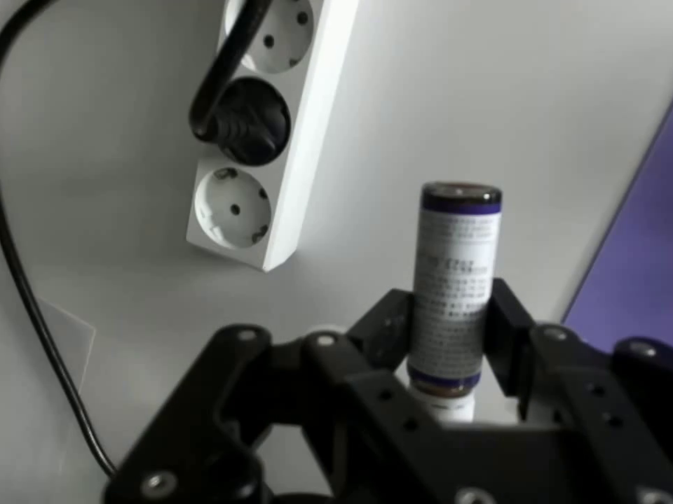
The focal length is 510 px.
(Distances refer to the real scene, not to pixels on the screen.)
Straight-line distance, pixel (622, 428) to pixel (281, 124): 181 millimetres.
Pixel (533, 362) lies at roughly 125 millimetres from the camera.
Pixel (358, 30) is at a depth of 246 millimetres.
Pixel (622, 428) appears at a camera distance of 86 millimetres.
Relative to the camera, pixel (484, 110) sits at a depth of 240 millimetres.
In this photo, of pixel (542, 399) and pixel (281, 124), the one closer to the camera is pixel (542, 399).
